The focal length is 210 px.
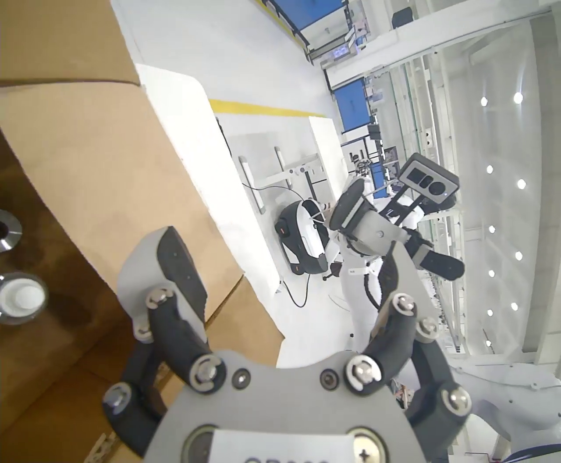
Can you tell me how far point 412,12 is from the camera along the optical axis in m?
4.929

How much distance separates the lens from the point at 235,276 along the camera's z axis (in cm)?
26.8

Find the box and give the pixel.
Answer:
(87,175)

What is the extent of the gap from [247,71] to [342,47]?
4876mm

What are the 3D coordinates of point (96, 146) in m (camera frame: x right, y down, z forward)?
(-0.149, -0.067, 0.156)

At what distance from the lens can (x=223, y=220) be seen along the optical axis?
49.6 centimetres

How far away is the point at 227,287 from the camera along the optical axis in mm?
253

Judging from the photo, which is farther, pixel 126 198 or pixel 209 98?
pixel 209 98

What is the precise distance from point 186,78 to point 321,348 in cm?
270.9

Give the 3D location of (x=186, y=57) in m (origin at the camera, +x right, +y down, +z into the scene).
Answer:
(-0.692, -1.210, 1.383)

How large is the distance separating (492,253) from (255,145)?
7.742 m

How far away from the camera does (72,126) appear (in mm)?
143

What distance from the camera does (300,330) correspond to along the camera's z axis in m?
2.128

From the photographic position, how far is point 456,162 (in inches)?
236.37

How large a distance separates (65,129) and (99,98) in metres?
0.040

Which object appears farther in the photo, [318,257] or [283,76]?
[283,76]

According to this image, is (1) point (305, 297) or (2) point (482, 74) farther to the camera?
(2) point (482, 74)

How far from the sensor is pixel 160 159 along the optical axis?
0.660ft
